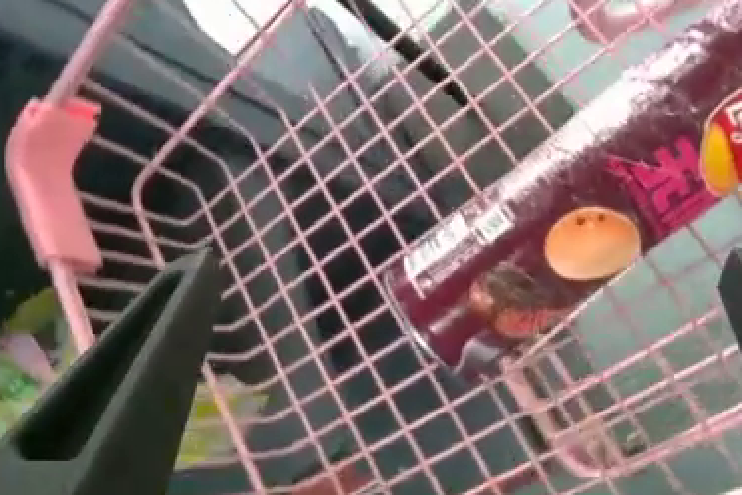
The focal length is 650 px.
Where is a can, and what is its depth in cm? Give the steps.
Pixel: (701, 114)
Endpoints: (579, 111), (672, 233)
Size in pixels = sqrt((672 - 579)^2 + (233 - 111)^2) = 153 px
Real size ≈ 6.6 cm
Depth = focal length * real size / size in pixels = 650 * 6.6 / 153 = 28.0 cm
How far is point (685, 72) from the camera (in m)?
0.266
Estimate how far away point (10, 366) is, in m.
0.360
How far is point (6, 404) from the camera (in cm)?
38.6
